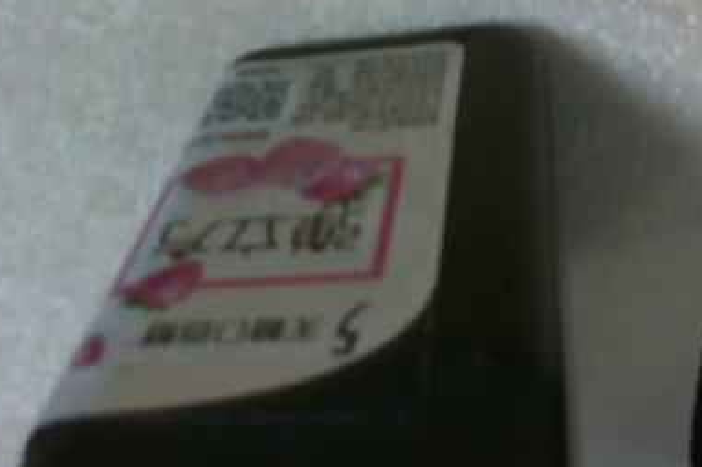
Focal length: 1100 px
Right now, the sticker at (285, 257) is 3 centimeters from the gripper tips.
